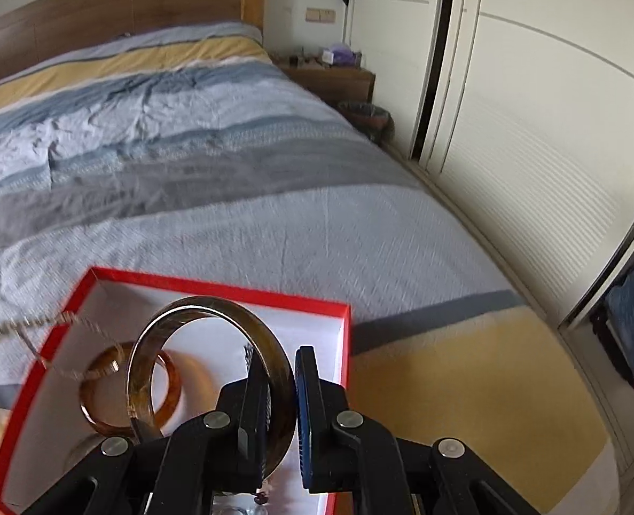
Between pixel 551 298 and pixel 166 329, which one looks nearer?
pixel 166 329

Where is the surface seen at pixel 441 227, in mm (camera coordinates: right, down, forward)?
(146, -35, 364)

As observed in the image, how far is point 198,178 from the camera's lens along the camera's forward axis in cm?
38.1

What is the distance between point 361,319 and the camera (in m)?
0.252

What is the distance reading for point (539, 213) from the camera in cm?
80.9

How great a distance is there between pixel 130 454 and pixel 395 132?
1.573 m

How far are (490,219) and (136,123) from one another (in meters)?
1.067

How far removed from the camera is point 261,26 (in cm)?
136.3

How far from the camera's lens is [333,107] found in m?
1.470

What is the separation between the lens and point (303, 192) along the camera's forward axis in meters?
0.370

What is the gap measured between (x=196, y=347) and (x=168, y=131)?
443mm

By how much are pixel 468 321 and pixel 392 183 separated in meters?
0.217

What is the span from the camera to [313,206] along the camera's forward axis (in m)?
0.352

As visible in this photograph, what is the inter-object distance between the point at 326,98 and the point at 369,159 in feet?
3.880

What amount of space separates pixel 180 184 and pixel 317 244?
0.189m

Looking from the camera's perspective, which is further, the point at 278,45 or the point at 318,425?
the point at 278,45

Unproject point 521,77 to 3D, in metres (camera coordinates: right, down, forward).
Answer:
(0.623, -0.537, 0.735)

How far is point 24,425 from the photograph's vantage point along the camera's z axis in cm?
13.0

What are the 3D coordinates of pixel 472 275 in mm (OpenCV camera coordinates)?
(159, 16, 310)

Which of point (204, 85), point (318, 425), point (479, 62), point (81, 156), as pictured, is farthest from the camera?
point (479, 62)

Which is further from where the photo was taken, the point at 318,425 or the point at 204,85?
the point at 204,85

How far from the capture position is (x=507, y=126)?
848 millimetres

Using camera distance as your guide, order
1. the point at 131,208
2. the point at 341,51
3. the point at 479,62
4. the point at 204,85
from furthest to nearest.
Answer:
the point at 341,51, the point at 479,62, the point at 204,85, the point at 131,208
